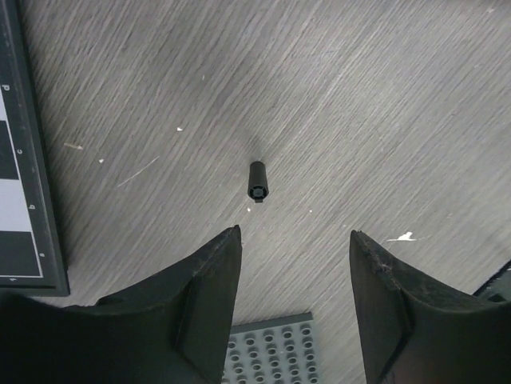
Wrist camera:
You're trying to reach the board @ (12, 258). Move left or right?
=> Left
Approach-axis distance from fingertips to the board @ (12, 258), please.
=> Roughly 2.9 cm
